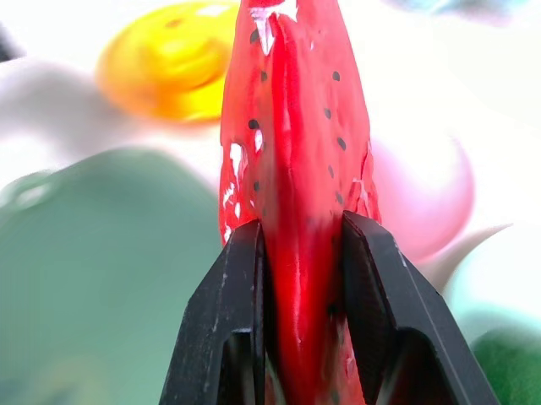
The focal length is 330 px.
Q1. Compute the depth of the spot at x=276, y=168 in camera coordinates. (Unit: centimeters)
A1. It's 7 centimeters away.

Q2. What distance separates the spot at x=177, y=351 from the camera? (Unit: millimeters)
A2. About 58 millimeters from the camera.

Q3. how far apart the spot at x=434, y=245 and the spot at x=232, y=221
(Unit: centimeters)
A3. Somewhere around 17 centimeters.

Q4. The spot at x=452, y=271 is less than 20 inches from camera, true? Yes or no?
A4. Yes

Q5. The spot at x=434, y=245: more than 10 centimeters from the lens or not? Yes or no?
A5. Yes

